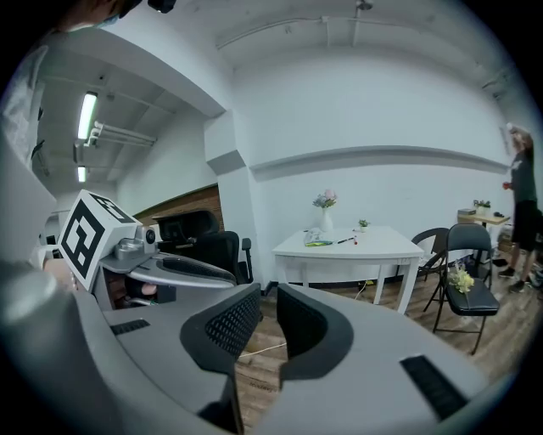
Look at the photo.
1. Distance from camera to the surface at [226, 333]: does it exceed 0.43 ft? (Y/N)
N
2. i need the depth for the surface at [244, 158]
In feet, please.
3.9
3. how far away is the surface at [233, 172] from the camera in this shot
In feet, please.
4.3
4. Length of the straight line joining the surface at [226, 333] and the surface at [239, 219]? In feet, please.
4.3
